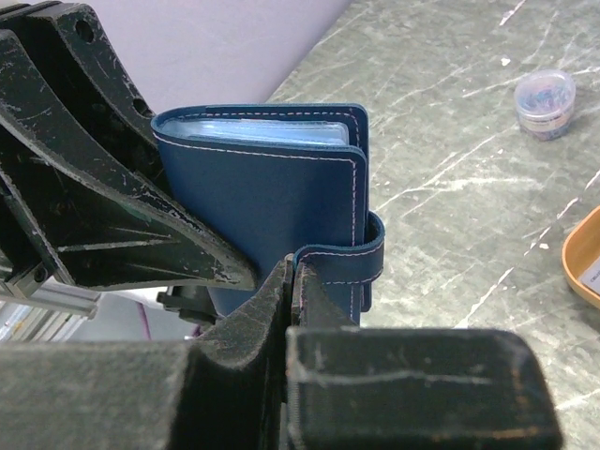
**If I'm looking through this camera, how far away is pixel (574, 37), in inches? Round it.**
The camera is 19 inches from pixel (574, 37).

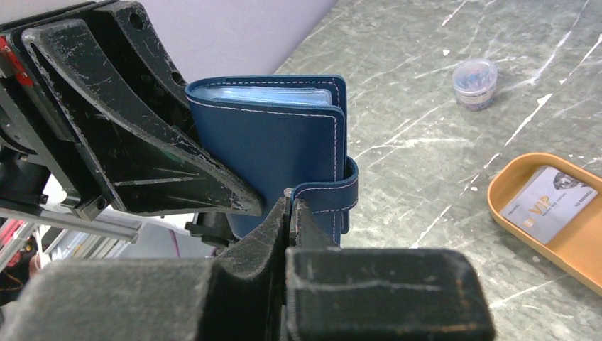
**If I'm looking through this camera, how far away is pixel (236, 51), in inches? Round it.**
The camera is 27 inches from pixel (236, 51).

